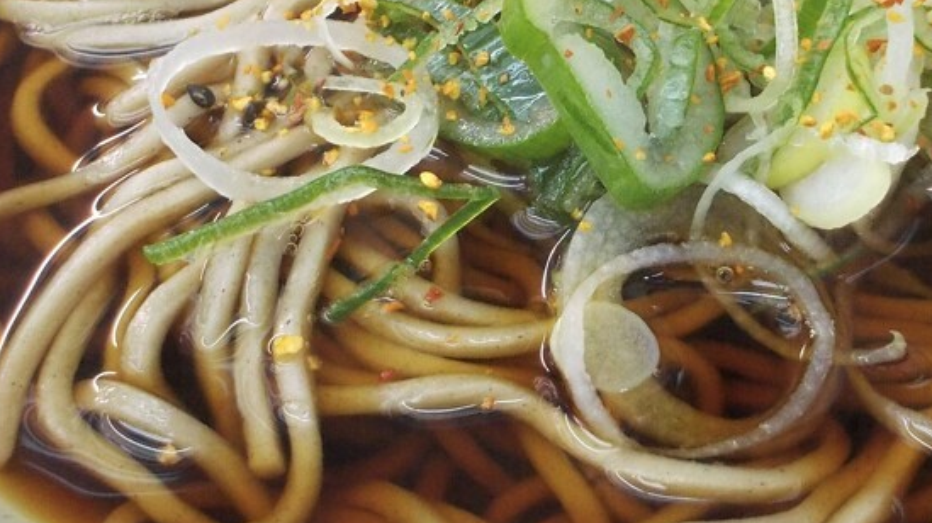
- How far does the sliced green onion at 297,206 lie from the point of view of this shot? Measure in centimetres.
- 15.2 cm
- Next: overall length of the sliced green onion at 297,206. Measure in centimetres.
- 3.6 cm
